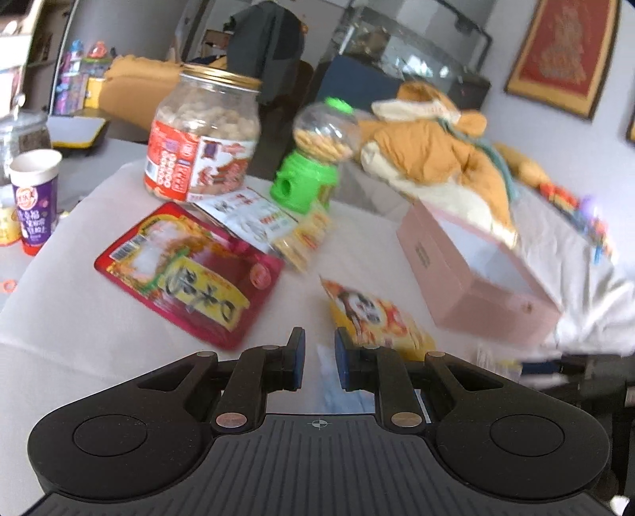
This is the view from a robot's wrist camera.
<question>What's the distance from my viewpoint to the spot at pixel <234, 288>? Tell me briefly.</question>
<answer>Roughly 201mm from the viewpoint.</answer>
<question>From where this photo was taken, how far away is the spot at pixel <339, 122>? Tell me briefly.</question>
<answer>It's about 333mm away.</answer>
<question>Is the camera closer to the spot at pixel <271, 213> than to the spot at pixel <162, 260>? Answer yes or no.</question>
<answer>no</answer>
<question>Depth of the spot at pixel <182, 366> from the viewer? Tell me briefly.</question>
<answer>81mm.</answer>
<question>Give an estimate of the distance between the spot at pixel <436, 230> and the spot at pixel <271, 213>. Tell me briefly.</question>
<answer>193mm</answer>
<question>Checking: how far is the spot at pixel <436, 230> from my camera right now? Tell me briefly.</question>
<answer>Its depth is about 336mm.</answer>
